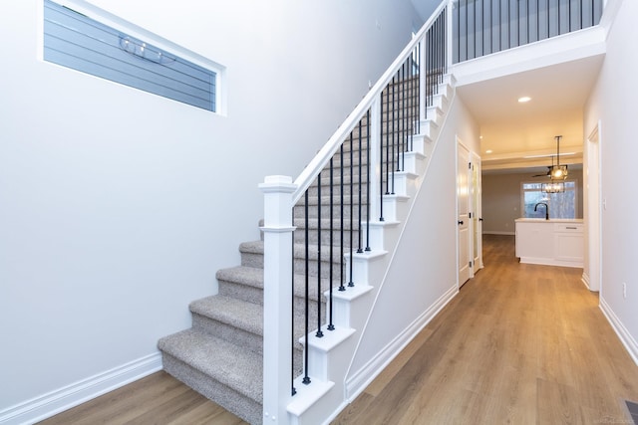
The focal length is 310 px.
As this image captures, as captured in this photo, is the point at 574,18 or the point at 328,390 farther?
the point at 574,18

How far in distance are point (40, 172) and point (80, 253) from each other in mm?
457

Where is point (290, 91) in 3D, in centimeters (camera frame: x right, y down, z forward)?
(-29, -123, 312)

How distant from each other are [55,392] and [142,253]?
800 millimetres

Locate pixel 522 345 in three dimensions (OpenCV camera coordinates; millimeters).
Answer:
(1543, 1011, 2340)

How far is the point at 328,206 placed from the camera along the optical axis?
2.62 m

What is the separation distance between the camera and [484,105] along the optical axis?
13.9ft

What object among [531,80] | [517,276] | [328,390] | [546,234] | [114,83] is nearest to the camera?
[328,390]

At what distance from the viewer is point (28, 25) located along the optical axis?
1.55 m

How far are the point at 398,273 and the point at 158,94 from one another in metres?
2.10

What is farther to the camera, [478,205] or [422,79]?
[478,205]

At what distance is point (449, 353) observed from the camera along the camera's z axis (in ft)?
7.33

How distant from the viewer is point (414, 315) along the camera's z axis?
8.48ft

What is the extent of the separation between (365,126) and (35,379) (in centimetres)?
322

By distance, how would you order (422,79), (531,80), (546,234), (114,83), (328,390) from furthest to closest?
(546,234)
(531,80)
(422,79)
(114,83)
(328,390)

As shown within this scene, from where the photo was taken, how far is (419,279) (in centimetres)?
267

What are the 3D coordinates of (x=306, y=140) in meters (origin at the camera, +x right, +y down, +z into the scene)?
(-0.13, -0.77, 3.32)

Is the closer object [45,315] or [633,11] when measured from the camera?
[45,315]

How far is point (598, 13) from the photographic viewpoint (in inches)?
174

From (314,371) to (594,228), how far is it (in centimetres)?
409

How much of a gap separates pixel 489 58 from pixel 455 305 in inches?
109

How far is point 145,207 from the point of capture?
77.4 inches

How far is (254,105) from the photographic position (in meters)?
2.73
